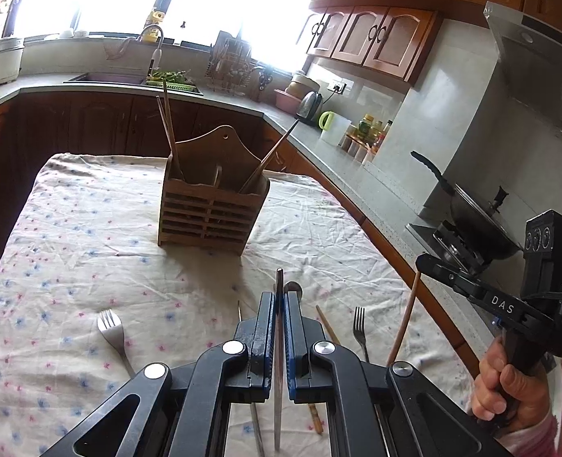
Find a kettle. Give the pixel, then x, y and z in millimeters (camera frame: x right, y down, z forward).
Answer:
(311,107), at (196, -762, 1464)

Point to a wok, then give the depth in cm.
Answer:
(482, 220), 55.2 cm

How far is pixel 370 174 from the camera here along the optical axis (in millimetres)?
1060

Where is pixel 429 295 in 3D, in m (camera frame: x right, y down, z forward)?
(0.357, 0.157, 0.517)

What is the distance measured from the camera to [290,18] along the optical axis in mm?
1549

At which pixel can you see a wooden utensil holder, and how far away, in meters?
[212,208], 0.348 meters

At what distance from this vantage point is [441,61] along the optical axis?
2.372ft

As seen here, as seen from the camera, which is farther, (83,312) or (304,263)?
(304,263)

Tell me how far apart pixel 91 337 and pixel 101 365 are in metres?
0.036

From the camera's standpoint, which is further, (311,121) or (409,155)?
(311,121)

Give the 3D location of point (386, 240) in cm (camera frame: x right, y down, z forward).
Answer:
(28.6, 3.2, 64.9)

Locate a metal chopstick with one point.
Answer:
(278,376)

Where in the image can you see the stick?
(404,323)

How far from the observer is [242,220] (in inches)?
14.82

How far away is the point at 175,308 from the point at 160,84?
50.83 inches

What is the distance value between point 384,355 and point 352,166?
0.842 m

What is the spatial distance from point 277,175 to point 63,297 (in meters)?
0.628

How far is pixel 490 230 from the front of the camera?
53.5cm

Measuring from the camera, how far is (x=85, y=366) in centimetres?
17.5

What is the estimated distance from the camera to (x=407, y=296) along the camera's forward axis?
50.4 cm

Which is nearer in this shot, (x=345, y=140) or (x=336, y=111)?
(x=345, y=140)

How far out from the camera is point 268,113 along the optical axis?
1367 mm
